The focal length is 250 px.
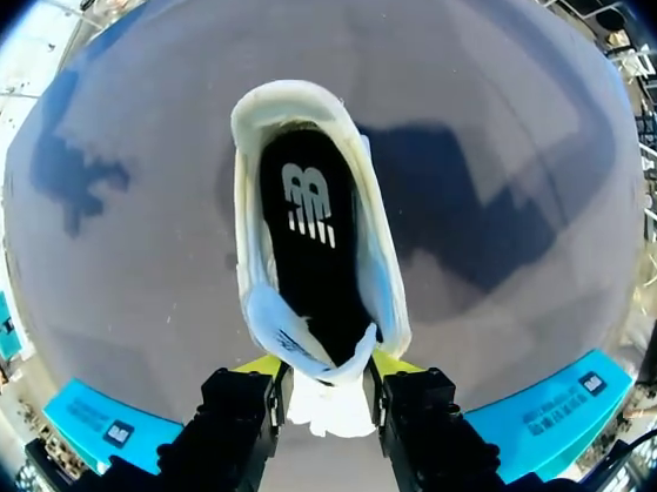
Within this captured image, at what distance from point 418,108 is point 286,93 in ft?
0.517

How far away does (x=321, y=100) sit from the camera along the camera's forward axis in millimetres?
78

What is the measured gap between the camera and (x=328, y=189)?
0.519 feet

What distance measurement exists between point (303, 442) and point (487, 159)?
1.308ft

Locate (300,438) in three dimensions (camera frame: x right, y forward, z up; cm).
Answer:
(-3.8, 25.6, -25.5)

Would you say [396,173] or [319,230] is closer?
[319,230]

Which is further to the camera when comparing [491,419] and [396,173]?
[491,419]

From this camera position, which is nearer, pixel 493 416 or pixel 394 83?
pixel 394 83

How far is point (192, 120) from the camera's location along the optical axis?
7.26 inches

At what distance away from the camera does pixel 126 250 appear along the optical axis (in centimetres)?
20.8

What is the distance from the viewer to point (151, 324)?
22.5 cm

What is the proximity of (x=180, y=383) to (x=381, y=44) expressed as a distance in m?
0.440

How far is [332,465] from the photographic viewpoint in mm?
272

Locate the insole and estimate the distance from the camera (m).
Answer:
[314,237], 0.168 m

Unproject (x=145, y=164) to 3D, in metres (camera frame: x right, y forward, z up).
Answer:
(-0.185, 0.191, 0.084)

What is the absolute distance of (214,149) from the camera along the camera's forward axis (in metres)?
0.191

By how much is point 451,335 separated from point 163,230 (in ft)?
1.012

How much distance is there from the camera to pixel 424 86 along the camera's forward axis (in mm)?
178
